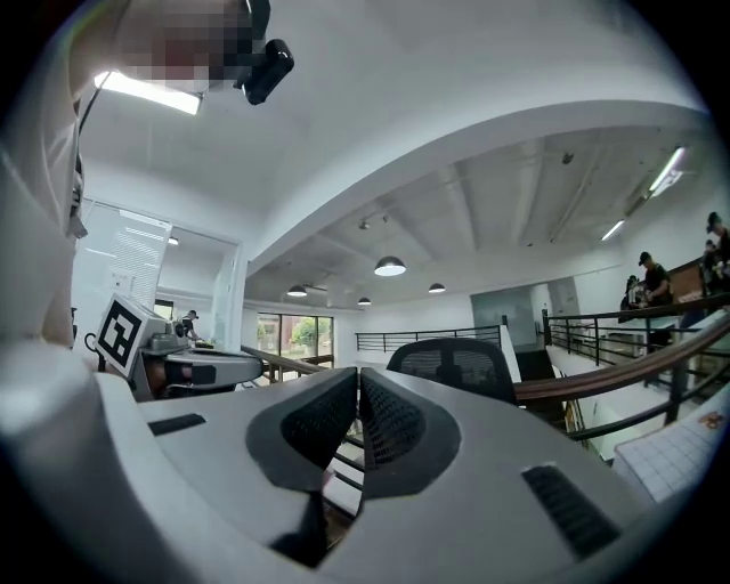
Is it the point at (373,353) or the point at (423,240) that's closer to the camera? the point at (423,240)
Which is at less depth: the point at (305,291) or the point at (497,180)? the point at (497,180)
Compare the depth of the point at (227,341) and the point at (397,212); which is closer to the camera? the point at (227,341)
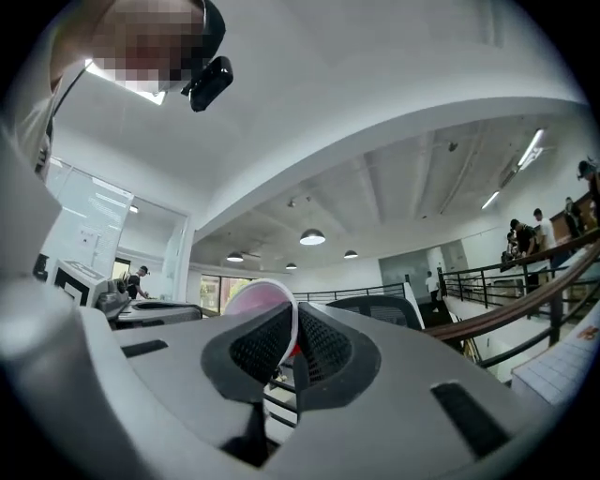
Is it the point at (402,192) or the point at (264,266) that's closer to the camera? the point at (402,192)
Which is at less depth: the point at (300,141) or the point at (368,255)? the point at (300,141)
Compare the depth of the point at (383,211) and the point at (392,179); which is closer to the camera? the point at (392,179)
